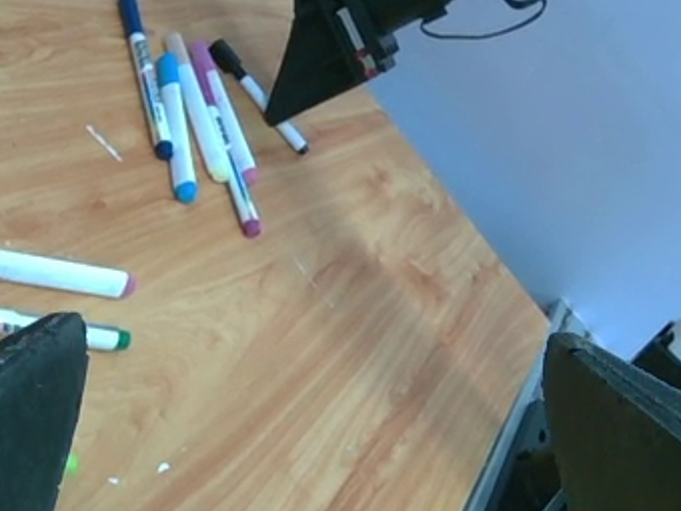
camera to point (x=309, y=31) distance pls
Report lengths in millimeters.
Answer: 532 millimeters
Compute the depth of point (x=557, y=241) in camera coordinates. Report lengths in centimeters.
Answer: 79.9 centimeters
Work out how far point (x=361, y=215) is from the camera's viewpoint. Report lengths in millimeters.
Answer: 598 millimeters
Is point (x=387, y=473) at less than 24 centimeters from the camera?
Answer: nope
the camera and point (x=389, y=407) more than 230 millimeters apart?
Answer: yep
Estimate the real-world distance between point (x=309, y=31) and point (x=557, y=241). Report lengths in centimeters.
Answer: 38.6 centimeters
